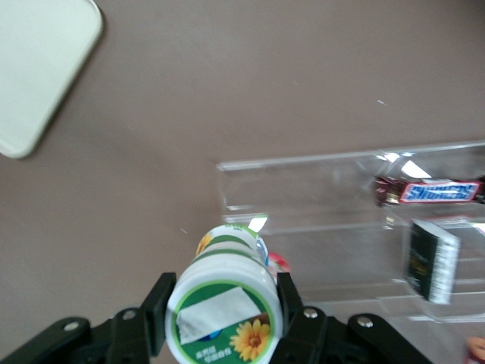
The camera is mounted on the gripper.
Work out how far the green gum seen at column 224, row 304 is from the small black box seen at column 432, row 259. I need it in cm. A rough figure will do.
~27 centimetres.
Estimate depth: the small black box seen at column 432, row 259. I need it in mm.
~299 millimetres.
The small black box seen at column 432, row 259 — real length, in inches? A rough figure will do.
~3 inches.
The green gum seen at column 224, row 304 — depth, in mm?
~129 millimetres.
